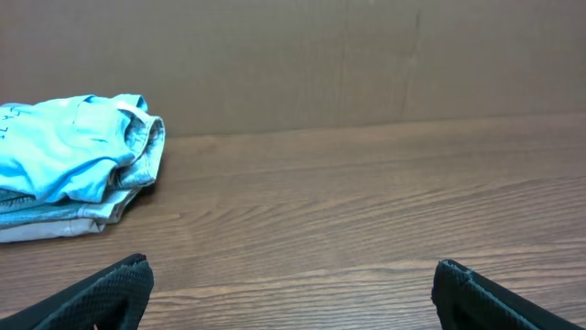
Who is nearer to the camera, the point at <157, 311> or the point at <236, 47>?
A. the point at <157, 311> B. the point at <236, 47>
A
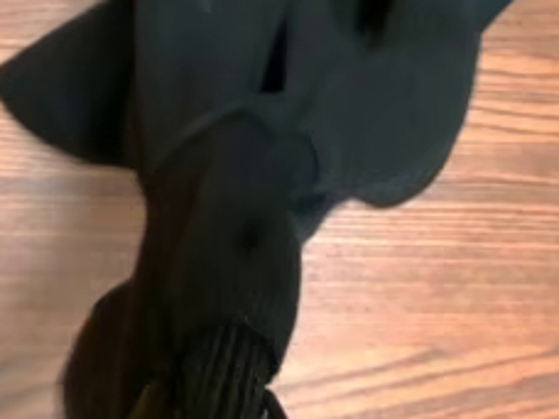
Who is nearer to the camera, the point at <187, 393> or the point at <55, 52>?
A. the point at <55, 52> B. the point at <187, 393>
B
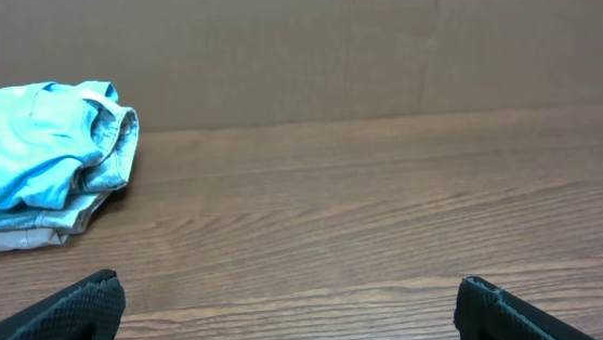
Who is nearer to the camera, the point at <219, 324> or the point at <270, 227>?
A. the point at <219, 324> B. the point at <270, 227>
A
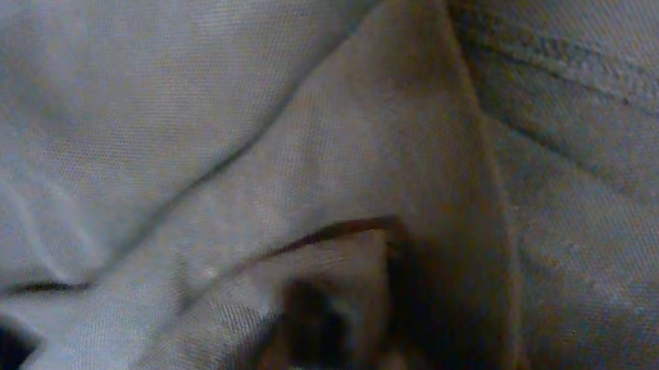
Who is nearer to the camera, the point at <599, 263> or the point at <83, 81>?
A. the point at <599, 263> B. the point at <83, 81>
A
